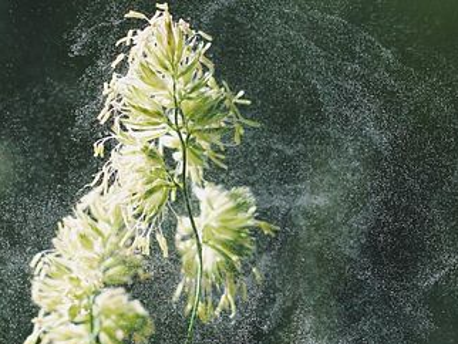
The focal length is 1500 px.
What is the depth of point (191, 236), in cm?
19.6
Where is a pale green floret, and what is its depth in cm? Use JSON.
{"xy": [218, 248], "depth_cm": 19.0}
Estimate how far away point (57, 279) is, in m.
0.183
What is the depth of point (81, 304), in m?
0.182
